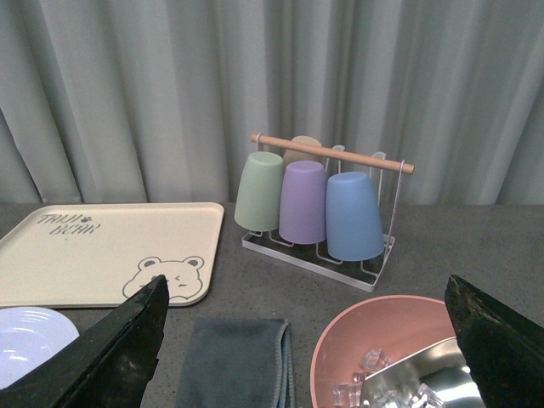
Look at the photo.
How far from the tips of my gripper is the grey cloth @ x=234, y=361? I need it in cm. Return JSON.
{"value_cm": 33.0}
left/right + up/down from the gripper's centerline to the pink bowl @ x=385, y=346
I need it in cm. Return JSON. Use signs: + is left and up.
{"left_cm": -11.1, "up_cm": -23.6}
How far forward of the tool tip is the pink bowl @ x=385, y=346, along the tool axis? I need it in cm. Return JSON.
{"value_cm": 16.0}
